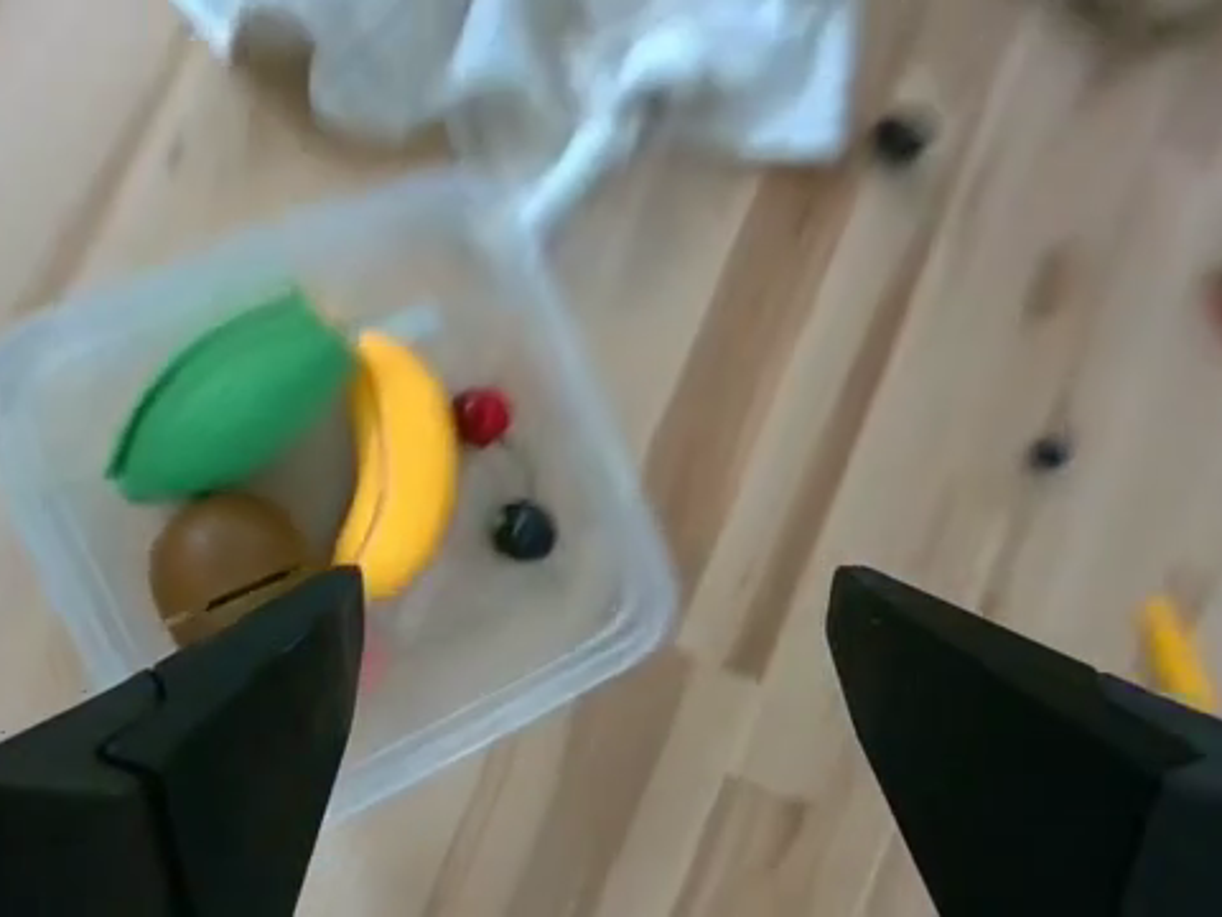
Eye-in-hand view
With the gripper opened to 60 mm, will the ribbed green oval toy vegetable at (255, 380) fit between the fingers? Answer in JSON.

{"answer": true}

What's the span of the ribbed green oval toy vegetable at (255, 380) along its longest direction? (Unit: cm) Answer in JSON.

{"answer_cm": 8.7}

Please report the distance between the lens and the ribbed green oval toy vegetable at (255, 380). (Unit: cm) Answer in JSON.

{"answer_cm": 25.8}

